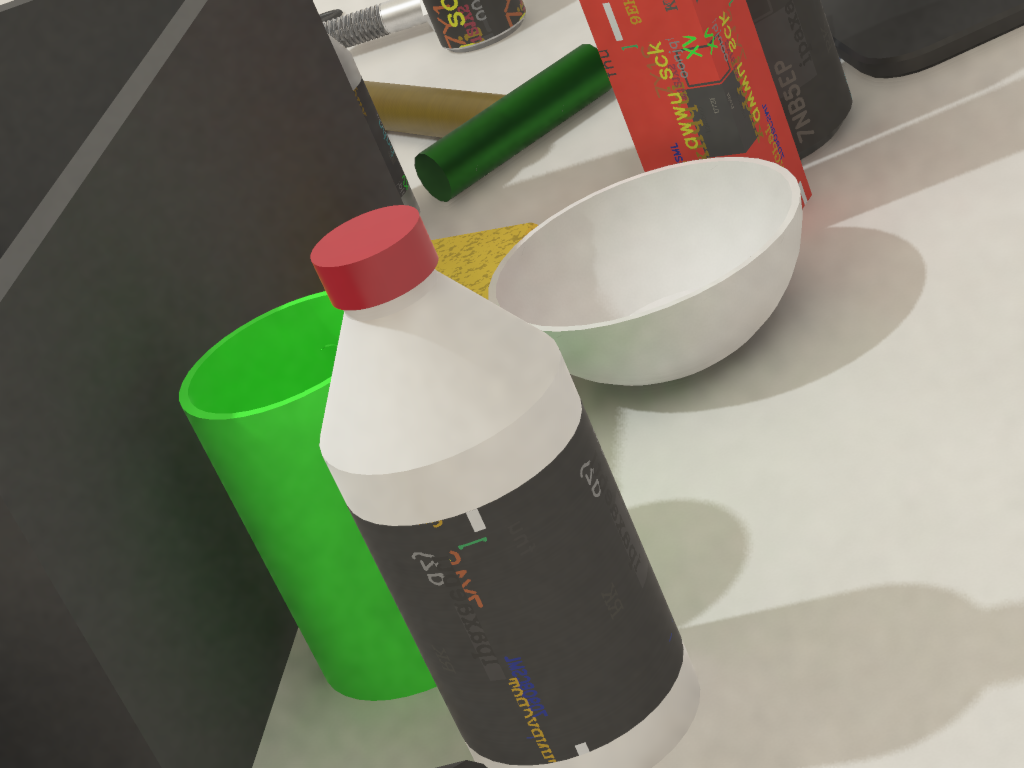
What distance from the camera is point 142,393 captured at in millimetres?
630

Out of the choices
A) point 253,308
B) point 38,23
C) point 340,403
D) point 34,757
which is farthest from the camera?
point 38,23

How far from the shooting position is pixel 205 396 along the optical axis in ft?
2.074

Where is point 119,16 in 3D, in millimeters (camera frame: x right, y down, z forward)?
(-170, -159, 882)

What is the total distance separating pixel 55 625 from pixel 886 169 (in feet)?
1.365

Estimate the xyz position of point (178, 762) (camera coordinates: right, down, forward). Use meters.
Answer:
(-0.097, 0.110, 0.590)

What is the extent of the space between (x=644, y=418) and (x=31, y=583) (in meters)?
0.254

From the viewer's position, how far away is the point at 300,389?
0.659m

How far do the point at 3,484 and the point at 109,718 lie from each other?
0.078 m

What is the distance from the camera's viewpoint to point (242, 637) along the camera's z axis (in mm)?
651

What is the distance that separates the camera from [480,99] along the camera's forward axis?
100.4cm

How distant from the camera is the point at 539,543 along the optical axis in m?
0.525

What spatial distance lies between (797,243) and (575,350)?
0.089 metres

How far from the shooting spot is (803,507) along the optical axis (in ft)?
2.107

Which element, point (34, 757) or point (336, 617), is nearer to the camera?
point (34, 757)

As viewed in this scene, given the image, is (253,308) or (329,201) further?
(329,201)

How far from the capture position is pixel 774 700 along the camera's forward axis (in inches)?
22.31
